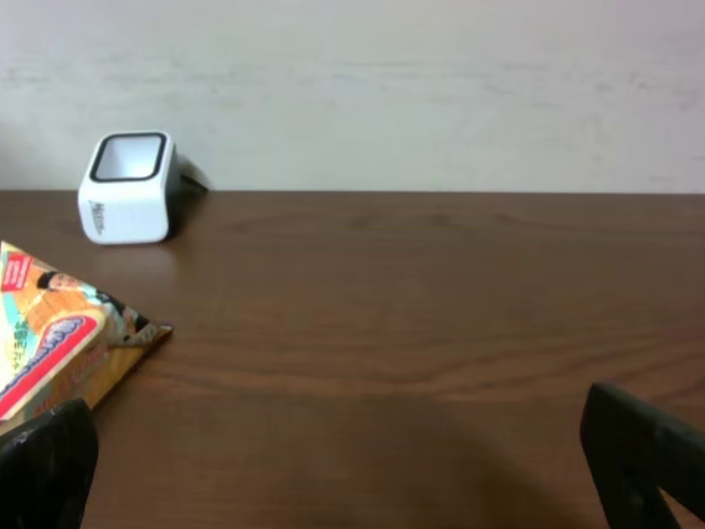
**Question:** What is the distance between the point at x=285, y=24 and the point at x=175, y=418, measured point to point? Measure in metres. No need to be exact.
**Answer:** 0.41

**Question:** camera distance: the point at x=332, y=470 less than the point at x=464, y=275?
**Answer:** yes

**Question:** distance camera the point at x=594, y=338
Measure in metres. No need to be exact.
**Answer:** 0.37

